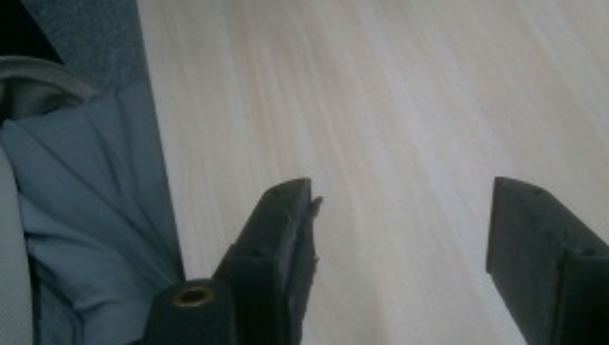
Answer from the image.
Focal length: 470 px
The 3D distance between pixel (553, 11) and pixel (353, 285) comes to eighteen centimetres.
The 3D distance between pixel (454, 199) and pixel (478, 167) comes to two centimetres.
The 3D distance between pixel (39, 259) and pixel (569, 216) comes to twenty-four centimetres.
